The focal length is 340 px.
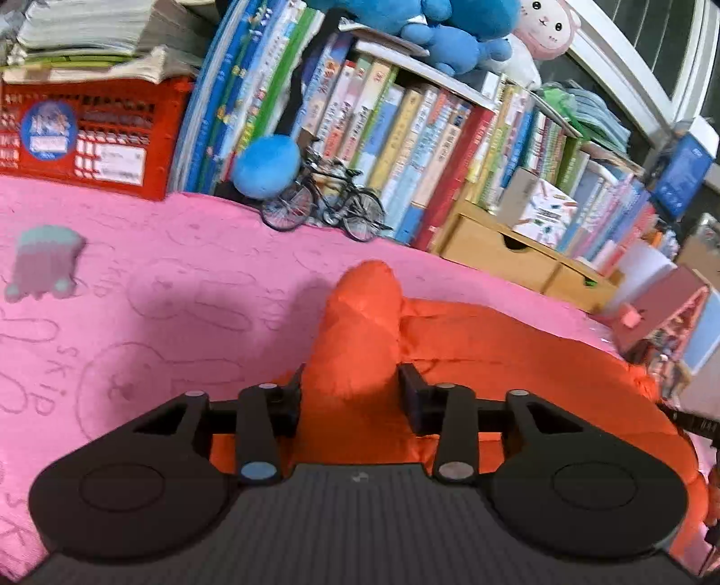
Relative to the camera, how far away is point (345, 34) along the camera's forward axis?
0.30 metres

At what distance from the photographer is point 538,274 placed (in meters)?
0.52

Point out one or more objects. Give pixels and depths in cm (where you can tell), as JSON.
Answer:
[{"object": "blue plush ball", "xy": [265, 166], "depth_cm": 31.3}, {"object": "orange padded garment", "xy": [494, 360]}, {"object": "pink blanket", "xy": [158, 292], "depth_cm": 21.3}, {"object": "red crate", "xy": [90, 139], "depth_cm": 25.2}, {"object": "small pale toy", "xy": [45, 260]}, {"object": "toy bicycle", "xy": [324, 203], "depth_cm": 39.9}]

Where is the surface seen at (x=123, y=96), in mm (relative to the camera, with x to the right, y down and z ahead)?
(-241, -199, 237)

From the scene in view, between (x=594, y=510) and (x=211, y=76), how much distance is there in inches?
15.56

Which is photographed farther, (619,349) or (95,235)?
(619,349)

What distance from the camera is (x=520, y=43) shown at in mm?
383

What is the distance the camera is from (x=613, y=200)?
0.48 metres

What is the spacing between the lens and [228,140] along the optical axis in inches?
12.53

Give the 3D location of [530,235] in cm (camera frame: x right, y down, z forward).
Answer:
(26.7, -8.5, 47.0)

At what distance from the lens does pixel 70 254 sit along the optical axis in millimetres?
181

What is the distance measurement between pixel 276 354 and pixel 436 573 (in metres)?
0.19

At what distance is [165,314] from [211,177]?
0.20m

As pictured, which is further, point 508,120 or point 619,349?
point 619,349

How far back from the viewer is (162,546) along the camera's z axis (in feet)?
0.11

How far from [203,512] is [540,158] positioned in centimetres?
60.1

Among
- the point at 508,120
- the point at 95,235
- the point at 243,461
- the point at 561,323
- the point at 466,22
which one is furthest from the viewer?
the point at 561,323

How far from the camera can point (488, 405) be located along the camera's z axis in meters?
0.10
